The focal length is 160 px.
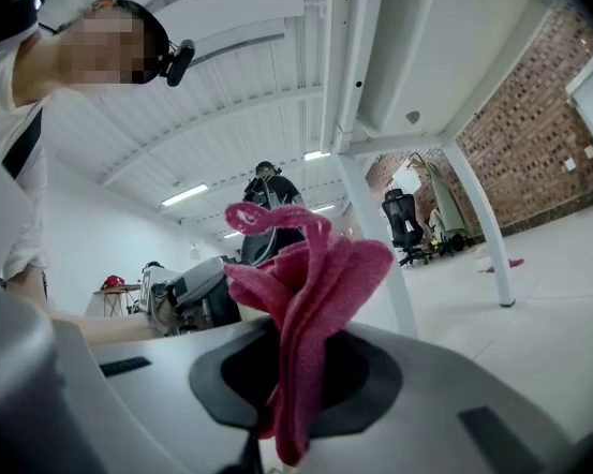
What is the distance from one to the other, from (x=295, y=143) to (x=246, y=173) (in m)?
1.340

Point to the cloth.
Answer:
(311,286)

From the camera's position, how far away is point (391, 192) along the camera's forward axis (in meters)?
2.043

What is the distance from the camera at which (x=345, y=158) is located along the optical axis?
1.431 feet

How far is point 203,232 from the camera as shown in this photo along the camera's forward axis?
538.9 cm

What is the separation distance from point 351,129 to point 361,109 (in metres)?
0.055

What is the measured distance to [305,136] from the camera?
2.923m

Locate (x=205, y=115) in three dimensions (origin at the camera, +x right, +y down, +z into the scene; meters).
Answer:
(-1.392, -1.851, 1.905)

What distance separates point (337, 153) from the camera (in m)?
0.443

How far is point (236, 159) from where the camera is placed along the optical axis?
3032 millimetres

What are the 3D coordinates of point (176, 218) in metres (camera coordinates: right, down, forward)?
(-3.686, -0.568, 4.257)

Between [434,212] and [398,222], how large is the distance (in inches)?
19.81

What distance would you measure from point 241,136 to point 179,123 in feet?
3.516

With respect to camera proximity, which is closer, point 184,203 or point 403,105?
point 403,105

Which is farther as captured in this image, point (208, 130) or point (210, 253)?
point (210, 253)

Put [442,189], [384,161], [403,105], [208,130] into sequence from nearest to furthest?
[403,105], [442,189], [208,130], [384,161]

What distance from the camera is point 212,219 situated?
16.976 feet

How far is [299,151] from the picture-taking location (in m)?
3.325
